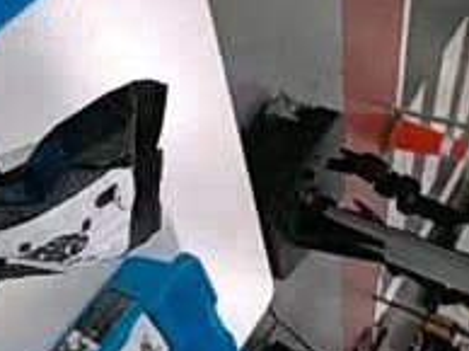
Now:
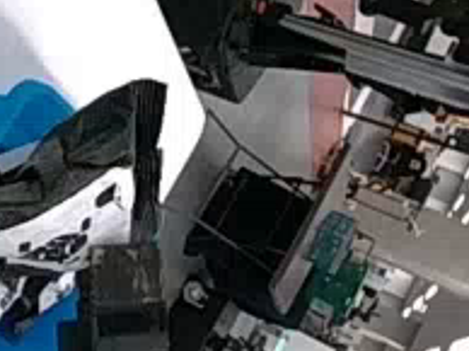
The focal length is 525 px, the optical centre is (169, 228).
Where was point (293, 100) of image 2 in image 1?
[332, 282]
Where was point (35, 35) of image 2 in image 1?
[176, 219]
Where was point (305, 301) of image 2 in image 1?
out of view
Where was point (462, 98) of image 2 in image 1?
out of view
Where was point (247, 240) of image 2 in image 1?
out of view
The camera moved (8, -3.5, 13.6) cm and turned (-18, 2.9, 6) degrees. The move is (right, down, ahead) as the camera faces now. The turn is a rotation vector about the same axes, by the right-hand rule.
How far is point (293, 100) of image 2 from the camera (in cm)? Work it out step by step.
Match in image 1: (332, 282)
Lens distortion: small
With the camera's turn undone = (332, 282) rotated by (18, -2.9, -6) degrees = (302, 100)
Disparity in x = 302 - 293 = 9 px, too small to triangulate
Depth ~ 403.3 cm
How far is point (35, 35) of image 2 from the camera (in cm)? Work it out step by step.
Match in image 1: (176, 219)
Lens distortion: small
With the camera's turn undone = (176, 219) rotated by (18, -2.9, -6) degrees = (139, 48)
Disparity in x = 139 - 35 = 104 px
Pixels from centre = 139 - 169 = -30 px
Depth = (focal length * move right - pixels from centre * move ahead) / disparity = (525 * 8 - (-30) * 13.6) / 104 = (4200 - (-408)) / 104 = 4608 / 104 = 44.3 cm
